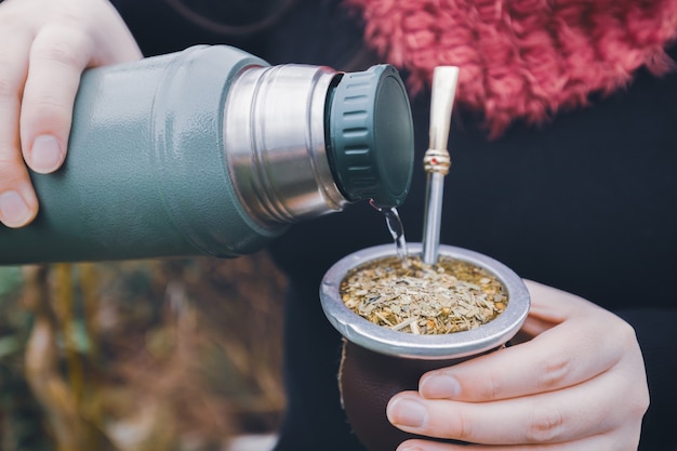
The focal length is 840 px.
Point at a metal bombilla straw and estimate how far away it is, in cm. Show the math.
Position in the image: (437, 155)
Endpoints: (428, 263), (446, 66)
Size in the image = √((446 − 428)² + (263 − 66)²) = 198 px
True size ≈ 8.5 cm
Depth = focal length × true size / size in the image = 840 × 8.5 / 198 = 36.1 cm
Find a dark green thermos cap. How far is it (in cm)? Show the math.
Position in the image: (371, 136)
Endpoints: (367, 70), (377, 206)
Size in the image = √((377 − 367)² + (206 − 70)²) = 136 px
True size ≈ 5.0 cm
Depth = focal length × true size / size in the image = 840 × 5.0 / 136 = 30.9 cm
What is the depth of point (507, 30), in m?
0.402
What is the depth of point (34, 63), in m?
0.325
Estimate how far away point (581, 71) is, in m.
0.405
